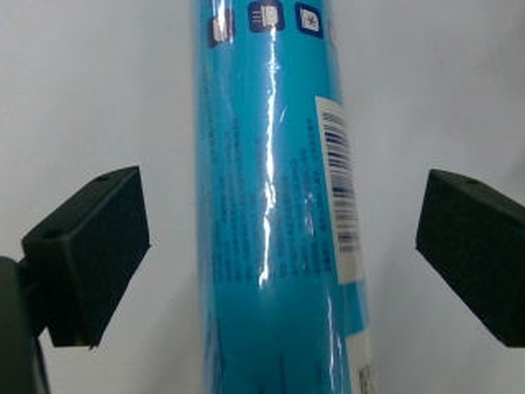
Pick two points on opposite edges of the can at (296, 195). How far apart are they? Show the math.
Real size: about 5.3 cm
Endpoints: (197, 201), (353, 193)
Size in pixels = sqrt((353 - 197)^2 + (201 - 193)^2) = 156 px
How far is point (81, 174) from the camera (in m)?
0.168
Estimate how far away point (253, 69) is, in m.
0.116
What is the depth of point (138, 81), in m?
0.178
